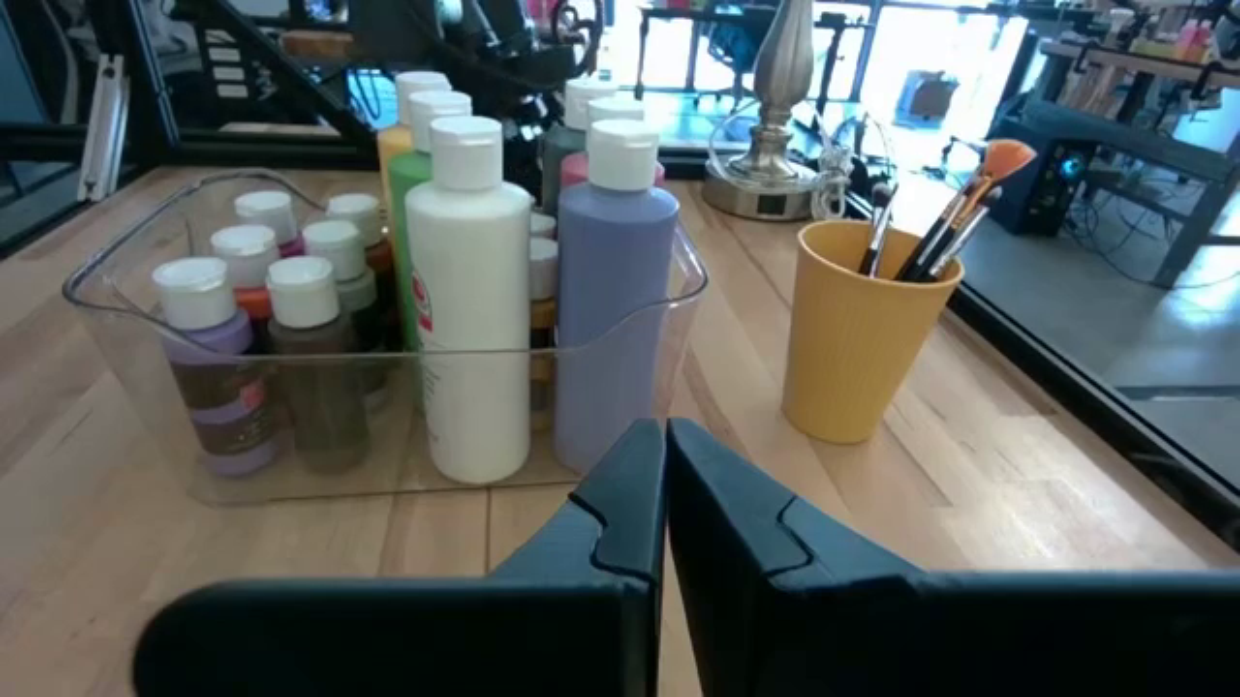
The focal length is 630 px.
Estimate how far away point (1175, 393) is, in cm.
202.1
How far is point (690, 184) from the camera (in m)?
0.740
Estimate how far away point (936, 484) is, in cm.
32.8
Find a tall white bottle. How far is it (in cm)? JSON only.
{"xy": [467, 210], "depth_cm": 22.9}
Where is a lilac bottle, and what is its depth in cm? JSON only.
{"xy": [617, 212], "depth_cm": 24.2}
